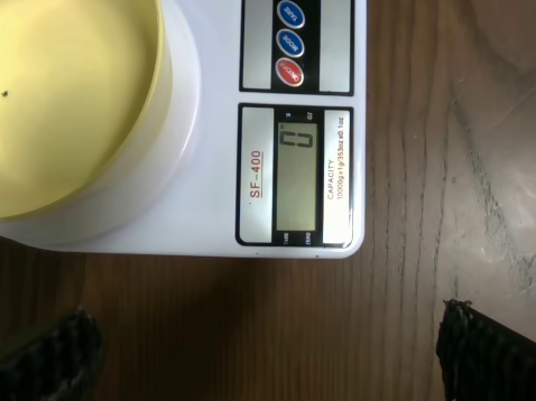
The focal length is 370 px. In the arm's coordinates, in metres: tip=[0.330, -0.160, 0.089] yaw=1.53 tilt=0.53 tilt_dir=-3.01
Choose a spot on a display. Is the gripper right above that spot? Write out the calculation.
Display: pixel (296, 133)
Going straight down, the gripper lands at: (286, 276)
Error right in the image ≈ 0.005 m
Error up in the image ≈ 0.071 m
Image right, in the arm's axes = (cos(yaw), sin(yaw)) = (cos(1.53), sin(1.53)) = (0.041, 0.999)
Image up, in the arm's axes = (-sin(yaw), cos(yaw)) = (-0.999, 0.041)
Move = error right * image right + error up * image up = 0.005 * (0.041, 0.999) + 0.071 * (-0.999, 0.041) = (-0.071, 0.008) m
Target = tip + move = (0.330, -0.160) + (-0.071, 0.008) = (0.259, -0.152) m
Distance to move = sqrt((-0.071)^2 + 0.008^2) = 0.071 m
Lined up (within 0.02 m)? 0.071 >= 0.02, so no
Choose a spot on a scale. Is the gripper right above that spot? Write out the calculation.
Scale: pixel (243, 188)
Going straight down, the gripper lands at: (286, 276)
Error right in the image ≈ -0.020 m
Error up in the image ≈ 0.044 m
Image right, in the arm's axes = (cos(yaw), sin(yaw)) = (cos(1.53), sin(1.53)) = (0.041, 0.999)
Image up, in the arm's axes = (-sin(yaw), cos(yaw)) = (-0.999, 0.041)
Move = error right * image right + error up * image up = -0.020 * (0.041, 0.999) + 0.044 * (-0.999, 0.041) = (-0.045, -0.018) m
Target = tip + move = (0.330, -0.160) + (-0.045, -0.018) = (0.285, -0.178) m
Distance to move = sqrt((-0.045)^2 + (-0.018)^2) = 0.048 m
Lined up (within 0.02 m)? 0.048 >= 0.02, so no
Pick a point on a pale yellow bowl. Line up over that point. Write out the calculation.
Pale yellow bowl: pixel (35, 68)
Going straight down, the gripper lands at: (286, 276)
Error right in the image ≈ -0.109 m
Error up in the image ≈ 0.096 m
Image right, in the arm's axes = (cos(yaw), sin(yaw)) = (cos(1.53), sin(1.53)) = (0.041, 0.999)
Image up, in the arm's axes = (-sin(yaw), cos(yaw)) = (-0.999, 0.041)
Move = error right * image right + error up * image up = -0.109 * (0.041, 0.999) + 0.096 * (-0.999, 0.041) = (-0.100, -0.105) m
Target = tip + move = (0.330, -0.160) + (-0.100, -0.105) = (0.230, -0.265) m
Distance to move = sqrt((-0.100)^2 + (-0.105)^2) = 0.145 m
Lined up to begin with (within 0.02 m)? 0.145 >= 0.02, so no
